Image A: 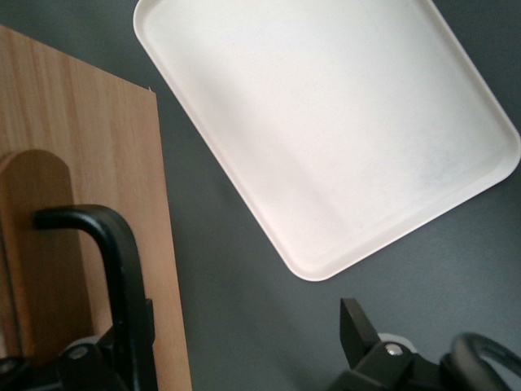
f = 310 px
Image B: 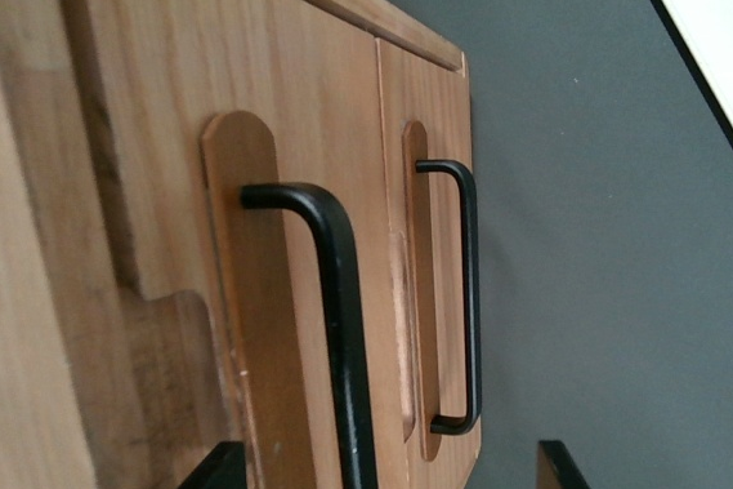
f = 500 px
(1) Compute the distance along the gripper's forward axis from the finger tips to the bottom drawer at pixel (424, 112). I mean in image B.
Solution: 16.3 cm
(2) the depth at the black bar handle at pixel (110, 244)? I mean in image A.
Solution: 11.0 cm
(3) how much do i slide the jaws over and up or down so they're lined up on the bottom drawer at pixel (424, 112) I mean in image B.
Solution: 1.3 cm right; 13.4 cm up
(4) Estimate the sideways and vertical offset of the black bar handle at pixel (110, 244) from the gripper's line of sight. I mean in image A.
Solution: 4.4 cm left; 4.2 cm up
